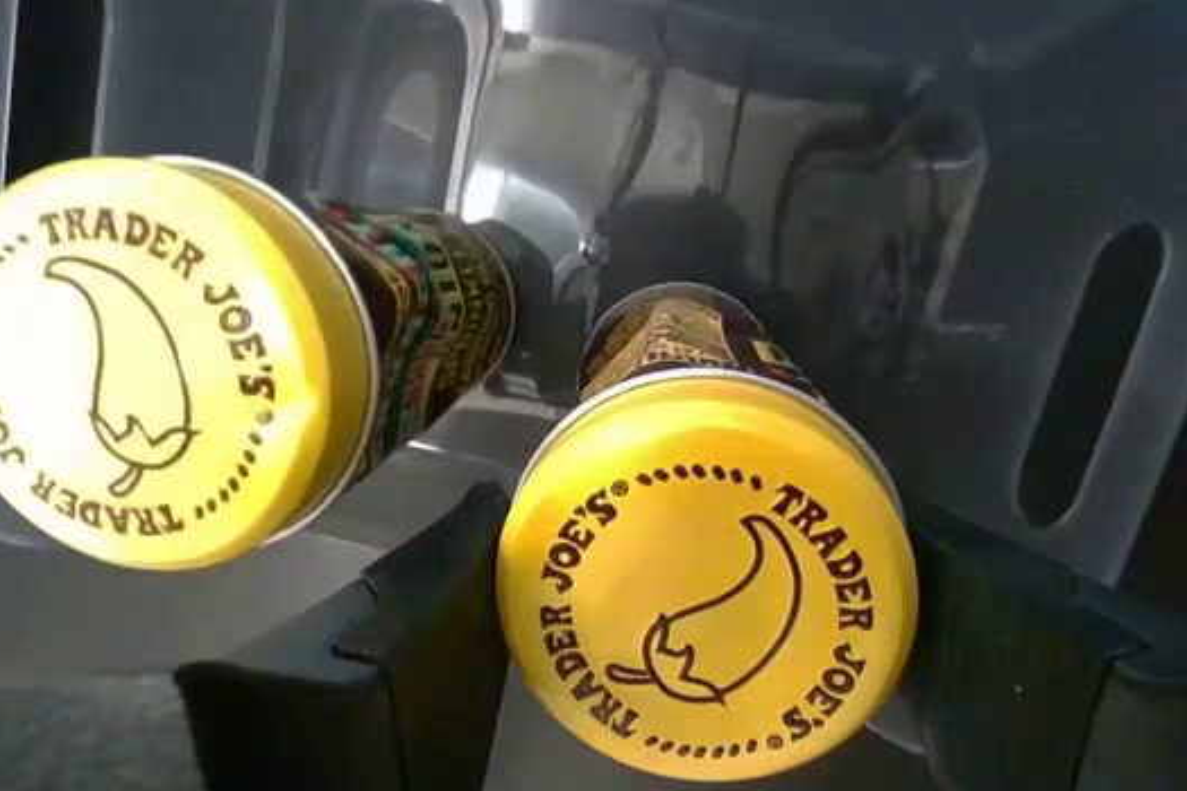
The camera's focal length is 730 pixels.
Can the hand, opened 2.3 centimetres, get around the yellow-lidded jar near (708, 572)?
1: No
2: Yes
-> 1
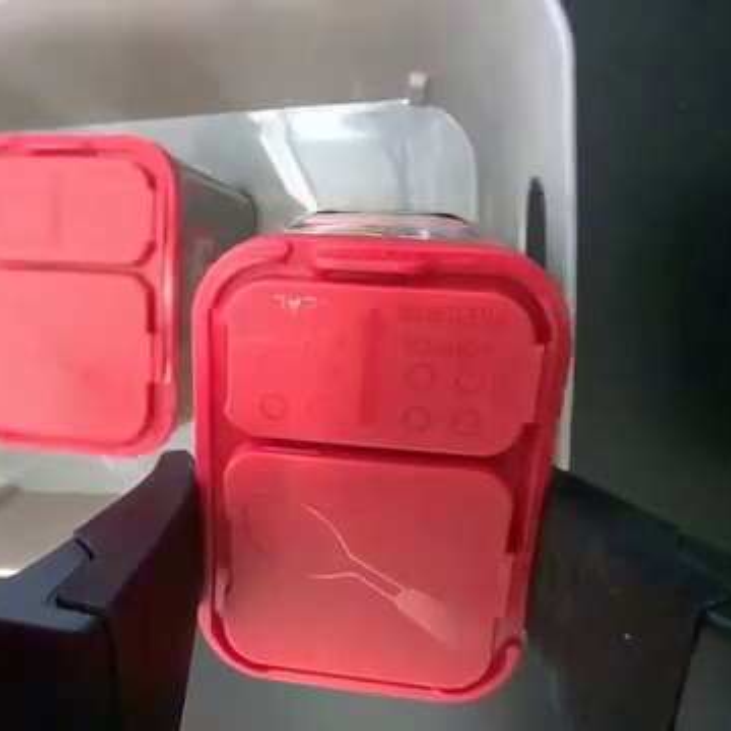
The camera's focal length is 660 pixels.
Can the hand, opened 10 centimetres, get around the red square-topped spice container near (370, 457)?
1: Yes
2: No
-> 1
